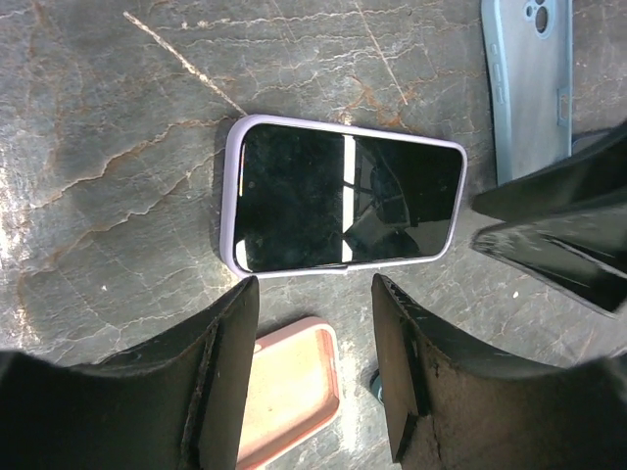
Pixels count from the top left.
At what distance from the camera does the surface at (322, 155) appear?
18.4 cm
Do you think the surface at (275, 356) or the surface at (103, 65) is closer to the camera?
the surface at (103, 65)
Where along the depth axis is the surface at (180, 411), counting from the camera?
6.5 cm
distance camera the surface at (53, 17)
12.8 cm
